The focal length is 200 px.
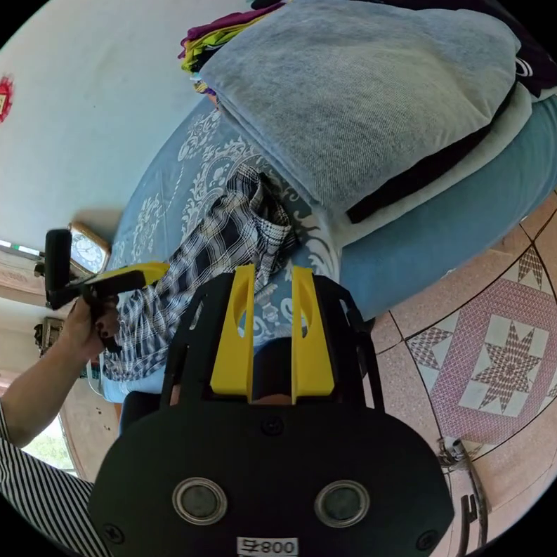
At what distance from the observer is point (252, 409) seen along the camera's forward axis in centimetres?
4.9

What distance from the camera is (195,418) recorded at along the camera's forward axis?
0.045m

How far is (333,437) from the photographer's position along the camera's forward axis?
0.139 feet

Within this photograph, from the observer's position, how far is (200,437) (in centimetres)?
4.1

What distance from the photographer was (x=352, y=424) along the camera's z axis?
0.045 meters

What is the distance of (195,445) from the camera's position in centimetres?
3.9

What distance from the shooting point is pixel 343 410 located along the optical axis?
1.94 inches

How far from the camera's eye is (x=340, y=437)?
0.042 meters

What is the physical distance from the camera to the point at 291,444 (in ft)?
0.135
